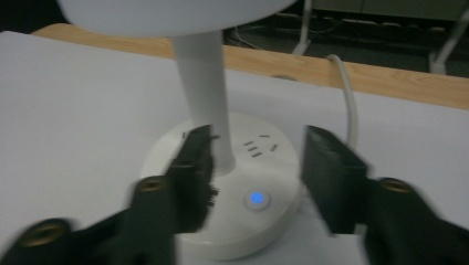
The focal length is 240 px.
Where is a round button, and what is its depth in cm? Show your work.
Position in the image: (258, 198)
Edges: (245, 199), (269, 199)
Size in pixels = 269 - 245 = 24 px
Real size ≈ 1.5 cm
Depth = focal length · real size / size in pixels = 240 · 1.5 / 24 = 15.0 cm
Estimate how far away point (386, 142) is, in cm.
21.8
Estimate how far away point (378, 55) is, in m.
1.529
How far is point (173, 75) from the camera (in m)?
0.317
